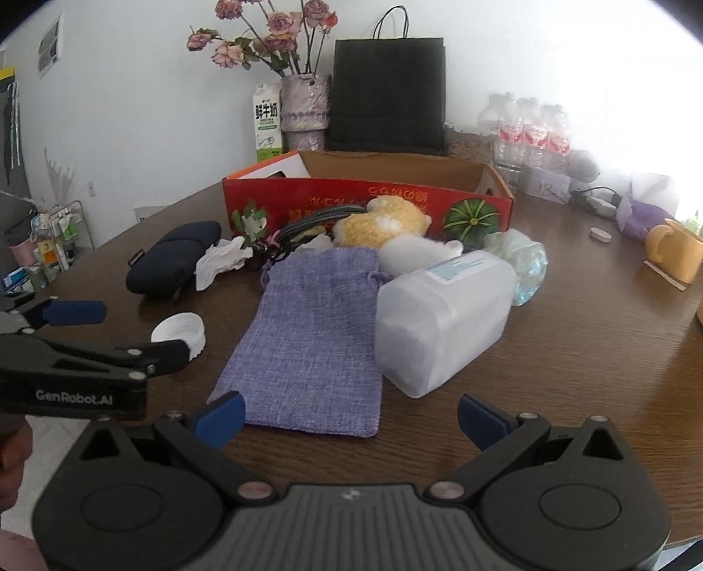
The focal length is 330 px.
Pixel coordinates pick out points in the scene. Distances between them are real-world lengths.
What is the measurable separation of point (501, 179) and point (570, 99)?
0.519 m

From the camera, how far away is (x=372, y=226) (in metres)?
0.250

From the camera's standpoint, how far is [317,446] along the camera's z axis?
0.162 metres

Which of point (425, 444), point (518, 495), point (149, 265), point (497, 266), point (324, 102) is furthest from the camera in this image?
point (324, 102)

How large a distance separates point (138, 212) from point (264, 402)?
4.705 feet

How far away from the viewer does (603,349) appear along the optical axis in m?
0.214

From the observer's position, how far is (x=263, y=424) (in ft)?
0.560

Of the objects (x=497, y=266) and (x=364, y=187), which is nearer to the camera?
(x=497, y=266)

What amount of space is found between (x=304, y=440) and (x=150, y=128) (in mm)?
1322

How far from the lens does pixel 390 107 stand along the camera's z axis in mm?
610

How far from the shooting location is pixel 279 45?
50.8 centimetres

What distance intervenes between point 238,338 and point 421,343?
0.138 metres

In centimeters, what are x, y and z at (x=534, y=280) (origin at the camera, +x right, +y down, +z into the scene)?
(15.4, -3.1, 24.4)

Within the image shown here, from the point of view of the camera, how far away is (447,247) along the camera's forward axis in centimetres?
24.2

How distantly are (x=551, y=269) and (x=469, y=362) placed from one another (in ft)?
0.699

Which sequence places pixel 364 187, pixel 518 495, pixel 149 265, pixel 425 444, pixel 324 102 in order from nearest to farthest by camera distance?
pixel 518 495 < pixel 425 444 < pixel 149 265 < pixel 364 187 < pixel 324 102

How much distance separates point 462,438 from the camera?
6.46 inches

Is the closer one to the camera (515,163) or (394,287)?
(394,287)

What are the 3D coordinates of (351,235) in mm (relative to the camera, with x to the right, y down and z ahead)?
(-1, -64, 251)

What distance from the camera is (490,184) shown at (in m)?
0.400

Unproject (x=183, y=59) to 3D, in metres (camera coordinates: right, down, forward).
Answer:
(-0.572, -0.870, 0.731)

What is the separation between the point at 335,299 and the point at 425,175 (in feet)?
1.212
